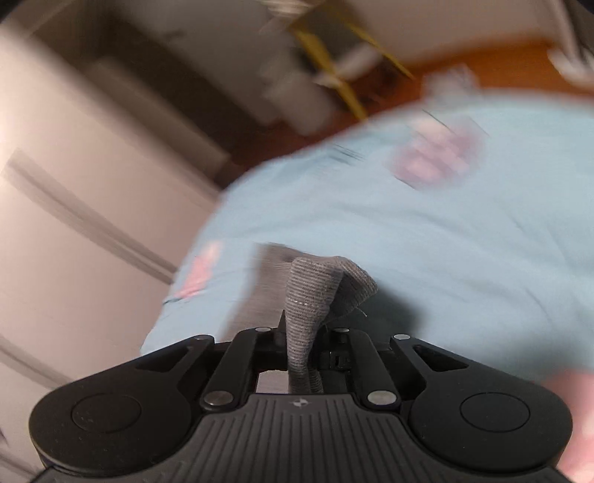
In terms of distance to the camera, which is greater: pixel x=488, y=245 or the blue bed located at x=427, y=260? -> blue bed located at x=427, y=260
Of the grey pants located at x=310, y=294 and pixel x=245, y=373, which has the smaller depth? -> pixel x=245, y=373
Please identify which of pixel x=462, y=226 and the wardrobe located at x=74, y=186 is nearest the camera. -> pixel x=462, y=226
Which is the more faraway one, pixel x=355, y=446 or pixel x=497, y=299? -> pixel x=497, y=299
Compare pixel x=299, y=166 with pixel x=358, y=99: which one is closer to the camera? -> pixel x=299, y=166
